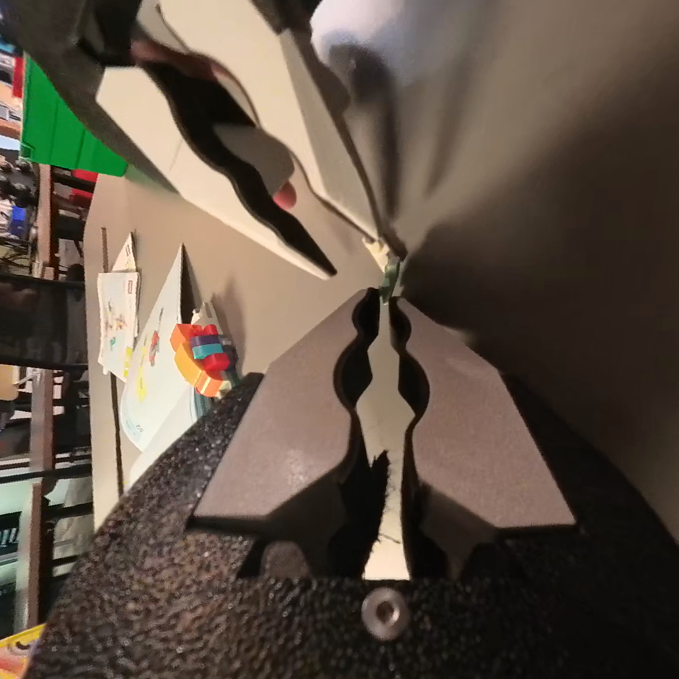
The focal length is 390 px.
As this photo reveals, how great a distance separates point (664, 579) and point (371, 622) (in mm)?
43

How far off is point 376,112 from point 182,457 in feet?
0.519

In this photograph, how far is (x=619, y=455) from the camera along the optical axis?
91 mm

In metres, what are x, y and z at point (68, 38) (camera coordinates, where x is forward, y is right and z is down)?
(0.140, -0.087, -0.098)

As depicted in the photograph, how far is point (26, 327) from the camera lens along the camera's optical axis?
1927 mm

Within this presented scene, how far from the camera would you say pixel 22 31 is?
0.477ft

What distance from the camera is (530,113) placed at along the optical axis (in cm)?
11.4

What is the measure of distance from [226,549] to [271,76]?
12.4cm

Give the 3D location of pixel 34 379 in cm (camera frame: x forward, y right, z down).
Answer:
(244.5, -169.0, 22.3)

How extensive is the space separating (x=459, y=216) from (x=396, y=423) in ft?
0.262

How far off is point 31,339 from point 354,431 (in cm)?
229.0

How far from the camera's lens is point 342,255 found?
0.599 feet

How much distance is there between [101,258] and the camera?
0.650 m

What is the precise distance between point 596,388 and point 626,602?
0.058m

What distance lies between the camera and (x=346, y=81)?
18.7cm

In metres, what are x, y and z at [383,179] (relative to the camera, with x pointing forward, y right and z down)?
(0.163, 0.020, -0.067)

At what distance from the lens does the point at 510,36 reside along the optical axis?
0.395 ft

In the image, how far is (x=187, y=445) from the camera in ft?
0.266
